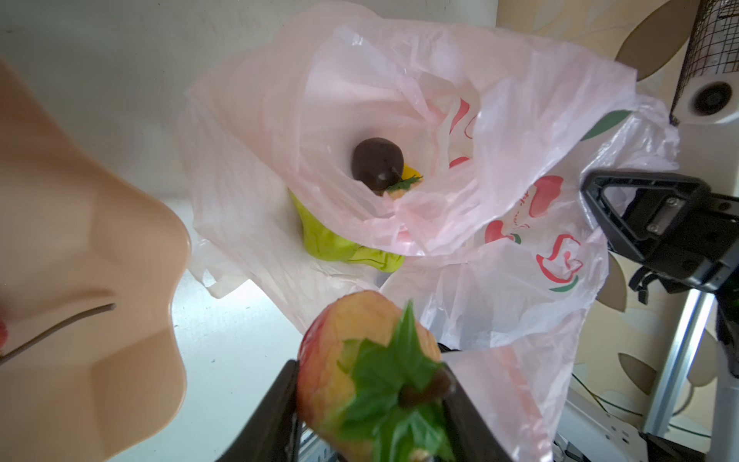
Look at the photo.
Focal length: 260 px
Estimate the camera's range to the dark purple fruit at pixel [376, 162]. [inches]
11.4in
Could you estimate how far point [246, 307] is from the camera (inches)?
9.6in
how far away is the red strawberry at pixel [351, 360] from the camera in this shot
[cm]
6.8cm
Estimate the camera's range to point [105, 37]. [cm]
15.1cm
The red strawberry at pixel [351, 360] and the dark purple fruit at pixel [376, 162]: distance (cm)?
24.4cm
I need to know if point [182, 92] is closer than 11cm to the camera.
no
